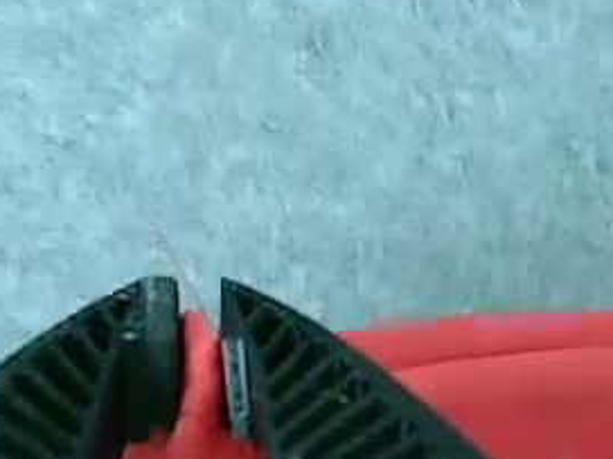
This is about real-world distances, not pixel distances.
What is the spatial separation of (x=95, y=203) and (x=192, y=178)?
1.21 inches

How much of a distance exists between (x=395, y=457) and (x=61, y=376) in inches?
1.51

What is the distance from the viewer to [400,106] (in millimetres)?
330

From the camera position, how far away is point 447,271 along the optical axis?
1.026ft

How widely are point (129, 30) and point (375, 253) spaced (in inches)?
4.28

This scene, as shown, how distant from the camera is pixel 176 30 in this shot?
0.332 metres

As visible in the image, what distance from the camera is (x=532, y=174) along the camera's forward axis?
32.6 centimetres

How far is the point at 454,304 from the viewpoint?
30.9cm

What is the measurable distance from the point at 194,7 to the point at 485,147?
105 mm

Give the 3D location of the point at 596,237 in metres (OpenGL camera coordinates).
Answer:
(0.088, -0.002, -0.322)

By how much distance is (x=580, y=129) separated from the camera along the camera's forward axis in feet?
1.092

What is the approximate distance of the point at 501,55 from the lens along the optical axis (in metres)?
0.339

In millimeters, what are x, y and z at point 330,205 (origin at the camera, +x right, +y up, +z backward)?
(7, 7, -316)

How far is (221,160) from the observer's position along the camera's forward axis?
318 mm

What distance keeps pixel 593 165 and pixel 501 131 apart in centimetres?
3.0

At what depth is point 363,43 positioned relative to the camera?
33.6 centimetres

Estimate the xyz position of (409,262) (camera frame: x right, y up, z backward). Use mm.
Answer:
(31, -10, -312)
